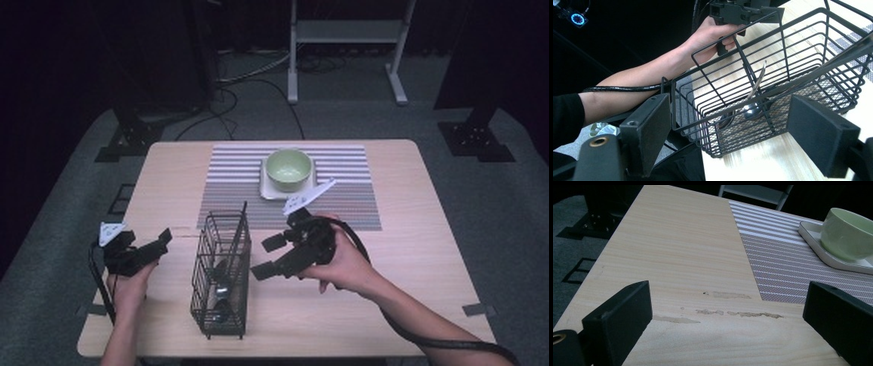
* **the spot at pixel (778,103) camera depth:** 27.3cm
* **measured depth of the spot at pixel (696,73):** 42.0cm
* **camera range to the basket wall at (779,75):** 30.5cm
